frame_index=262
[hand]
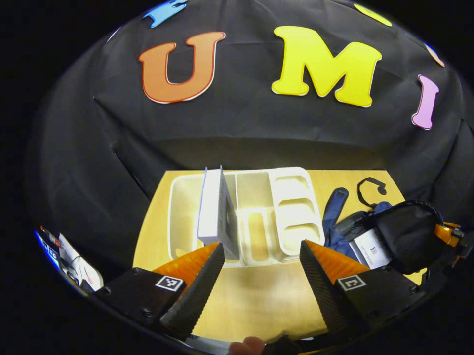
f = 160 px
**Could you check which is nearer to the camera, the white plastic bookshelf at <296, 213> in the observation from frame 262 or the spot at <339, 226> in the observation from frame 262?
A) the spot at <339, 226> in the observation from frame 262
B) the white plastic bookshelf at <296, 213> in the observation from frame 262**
B) the white plastic bookshelf at <296, 213> in the observation from frame 262

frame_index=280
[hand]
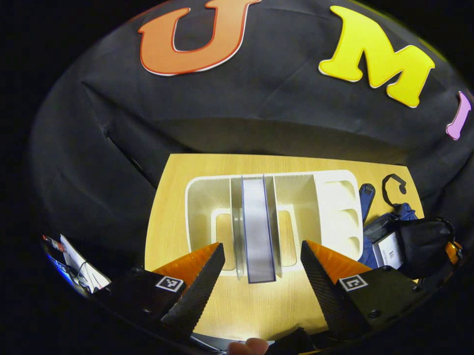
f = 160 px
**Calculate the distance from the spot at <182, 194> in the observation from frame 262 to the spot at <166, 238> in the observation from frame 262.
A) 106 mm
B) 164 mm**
B) 164 mm

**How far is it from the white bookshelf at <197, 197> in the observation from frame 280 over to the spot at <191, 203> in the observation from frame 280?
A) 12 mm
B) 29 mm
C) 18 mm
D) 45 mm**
B) 29 mm

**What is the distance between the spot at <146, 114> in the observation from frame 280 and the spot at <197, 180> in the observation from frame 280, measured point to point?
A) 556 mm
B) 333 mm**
B) 333 mm

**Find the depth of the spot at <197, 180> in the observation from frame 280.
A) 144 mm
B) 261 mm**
B) 261 mm

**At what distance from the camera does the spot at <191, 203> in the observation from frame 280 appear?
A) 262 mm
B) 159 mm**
A) 262 mm

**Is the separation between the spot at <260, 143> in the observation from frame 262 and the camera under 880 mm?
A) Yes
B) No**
A) Yes

